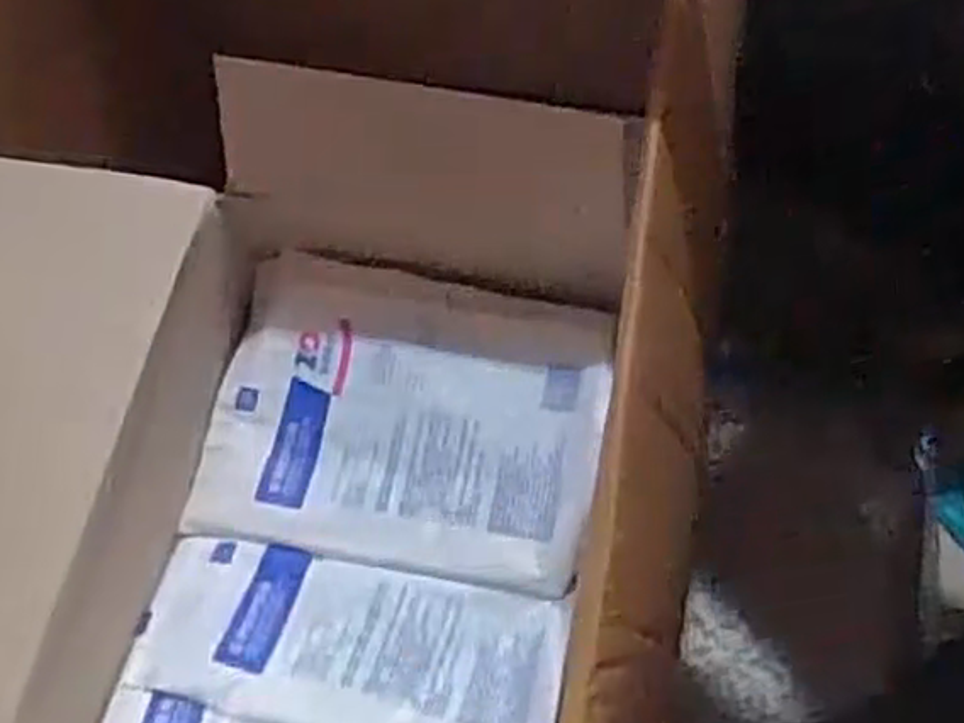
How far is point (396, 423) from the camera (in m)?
0.547
